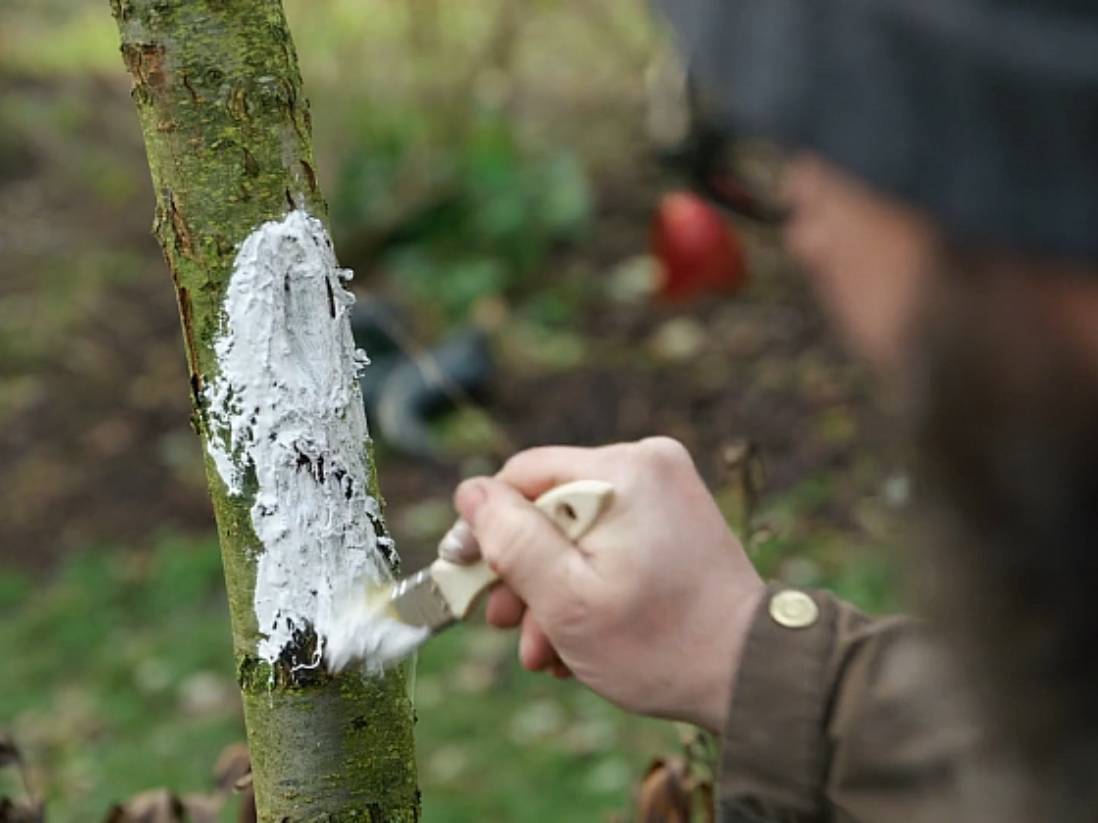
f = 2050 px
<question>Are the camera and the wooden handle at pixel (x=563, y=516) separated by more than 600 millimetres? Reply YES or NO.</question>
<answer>YES.</answer>
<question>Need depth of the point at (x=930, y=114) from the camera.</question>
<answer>583 millimetres.</answer>
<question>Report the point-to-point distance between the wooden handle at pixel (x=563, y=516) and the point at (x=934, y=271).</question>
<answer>221 millimetres.</answer>
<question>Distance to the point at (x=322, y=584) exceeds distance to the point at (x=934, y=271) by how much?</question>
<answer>125 millimetres.</answer>
